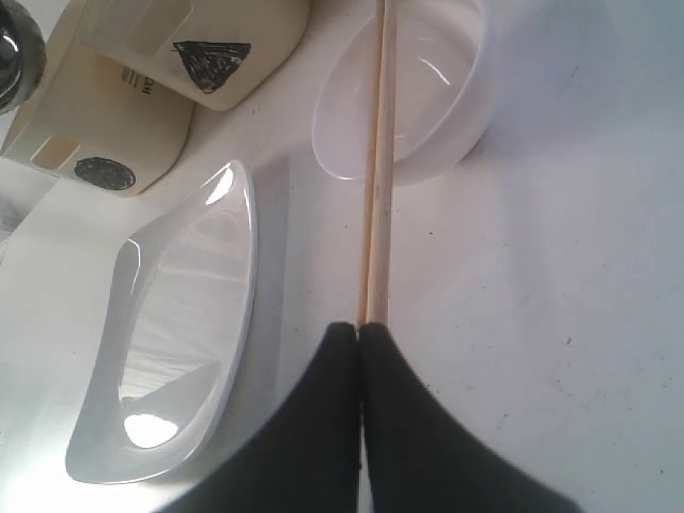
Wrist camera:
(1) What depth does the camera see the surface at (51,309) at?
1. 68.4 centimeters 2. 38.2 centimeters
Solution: 1.
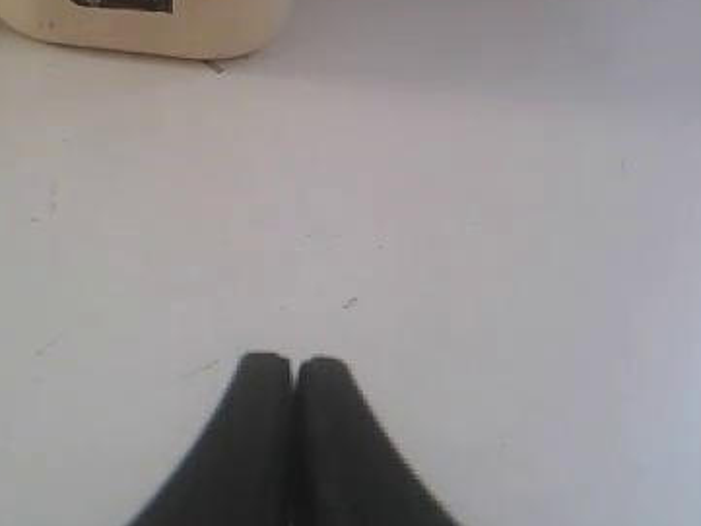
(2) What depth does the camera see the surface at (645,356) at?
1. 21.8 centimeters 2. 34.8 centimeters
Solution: 2.
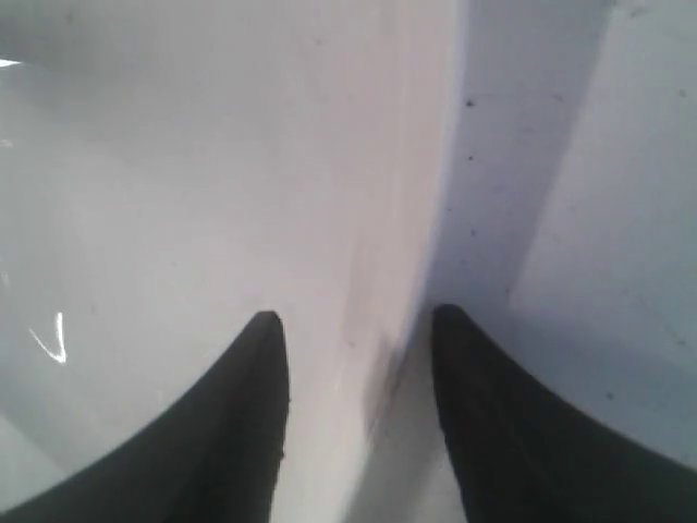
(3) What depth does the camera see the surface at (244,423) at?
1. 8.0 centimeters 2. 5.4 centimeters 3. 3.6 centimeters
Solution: 1.
